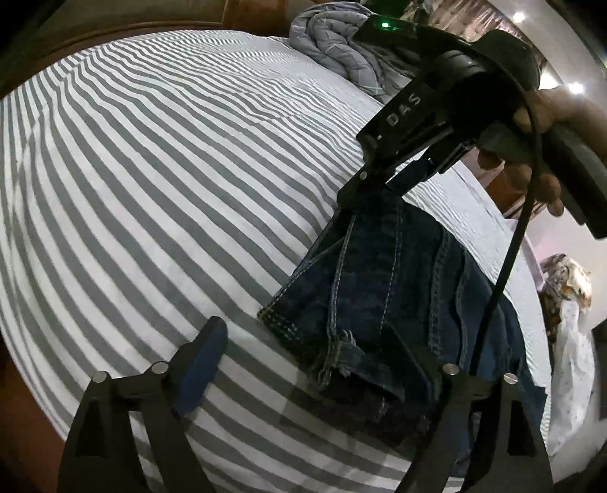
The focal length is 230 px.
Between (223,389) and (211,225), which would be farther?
(211,225)

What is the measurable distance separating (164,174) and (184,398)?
152mm

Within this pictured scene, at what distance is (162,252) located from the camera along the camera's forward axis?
121mm

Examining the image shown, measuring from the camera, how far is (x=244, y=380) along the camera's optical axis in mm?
108

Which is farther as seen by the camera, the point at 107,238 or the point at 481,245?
the point at 481,245

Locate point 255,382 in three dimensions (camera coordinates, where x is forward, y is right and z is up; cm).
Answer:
(11.1, -2.5, -6.7)

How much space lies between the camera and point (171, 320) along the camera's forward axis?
106 mm

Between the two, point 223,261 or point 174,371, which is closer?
point 174,371

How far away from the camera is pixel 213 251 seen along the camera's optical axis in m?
0.14

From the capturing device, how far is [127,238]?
112 millimetres

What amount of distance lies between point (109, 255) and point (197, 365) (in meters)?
0.09

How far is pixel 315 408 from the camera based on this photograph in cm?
11.5

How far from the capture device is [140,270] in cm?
10.9

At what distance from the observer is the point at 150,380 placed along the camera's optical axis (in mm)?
62

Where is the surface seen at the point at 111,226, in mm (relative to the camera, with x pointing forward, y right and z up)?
(108, -118, 19)

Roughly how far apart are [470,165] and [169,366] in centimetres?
372.0

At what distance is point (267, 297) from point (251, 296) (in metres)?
0.01
